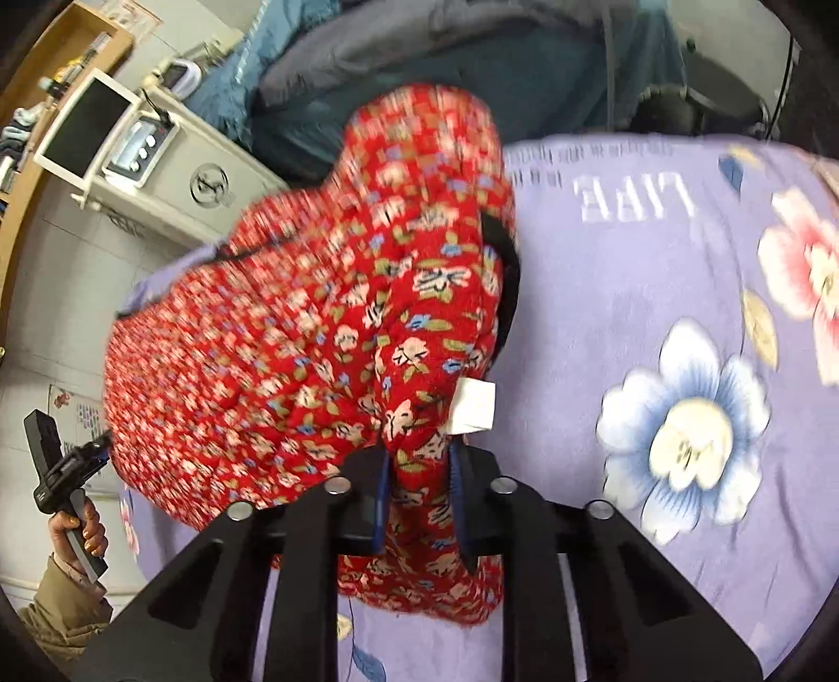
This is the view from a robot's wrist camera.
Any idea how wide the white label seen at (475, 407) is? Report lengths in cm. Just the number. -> 1.5
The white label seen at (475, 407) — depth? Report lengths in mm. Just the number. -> 104
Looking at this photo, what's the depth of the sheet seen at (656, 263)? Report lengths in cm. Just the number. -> 18.4
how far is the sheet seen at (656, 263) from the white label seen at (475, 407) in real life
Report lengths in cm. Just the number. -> 19.6
